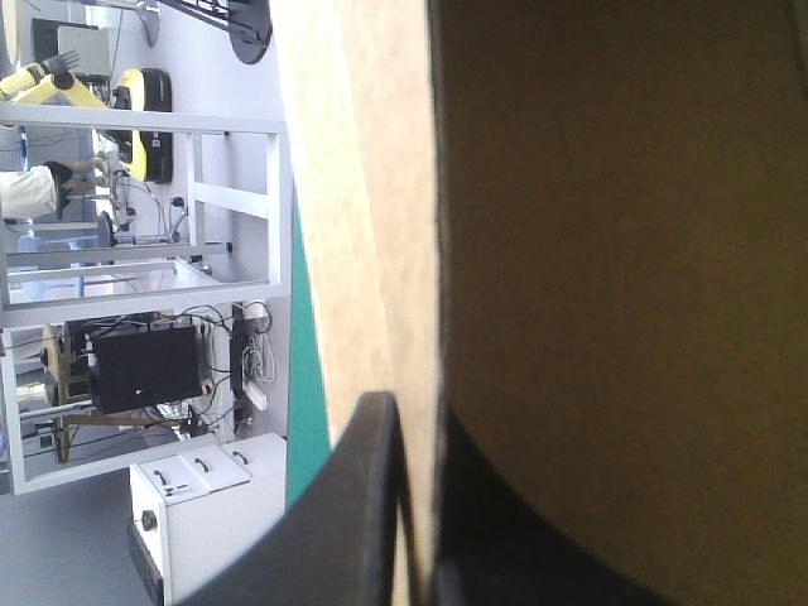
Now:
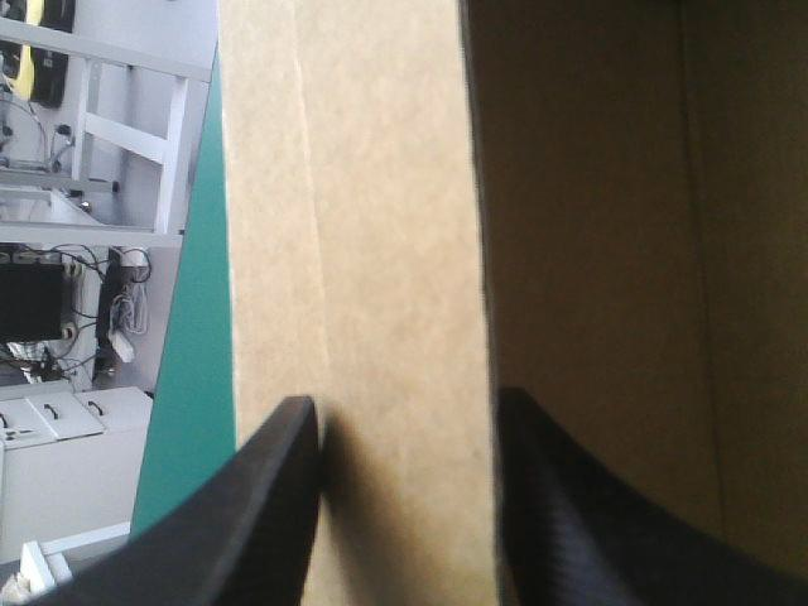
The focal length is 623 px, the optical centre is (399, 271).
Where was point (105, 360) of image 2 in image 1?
[243, 410]
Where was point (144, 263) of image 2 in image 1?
[264, 314]
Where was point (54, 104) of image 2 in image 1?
[167, 179]
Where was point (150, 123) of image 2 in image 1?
[251, 182]
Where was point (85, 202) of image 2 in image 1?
[205, 265]
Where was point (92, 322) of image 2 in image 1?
[227, 376]
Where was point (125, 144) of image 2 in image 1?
[232, 206]
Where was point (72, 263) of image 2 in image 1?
[202, 323]
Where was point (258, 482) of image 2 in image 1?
on the gripper
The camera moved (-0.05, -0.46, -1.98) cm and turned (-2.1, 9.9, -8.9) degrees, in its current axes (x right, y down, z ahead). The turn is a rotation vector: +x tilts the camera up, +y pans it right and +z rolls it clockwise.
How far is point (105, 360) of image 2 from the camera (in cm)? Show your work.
Same point in image 1: (243, 410)
Lens distortion: small
Corrected for the turn = (243, 410) rotated by (2.1, -9.9, 8.9) degrees = (105, 358)
Disparity in y = 358 − 360 = -2 px, too small to triangulate
Depth by eye ≈ 250.1 cm
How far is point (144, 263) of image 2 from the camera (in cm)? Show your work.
Same point in image 1: (264, 314)
Lens distortion: small
Corrected for the turn = (264, 314) rotated by (2.1, -9.9, 8.9) degrees = (143, 262)
Disparity in x = 143 − 144 = -1 px, too small to triangulate
Depth by eye ≈ 233.7 cm
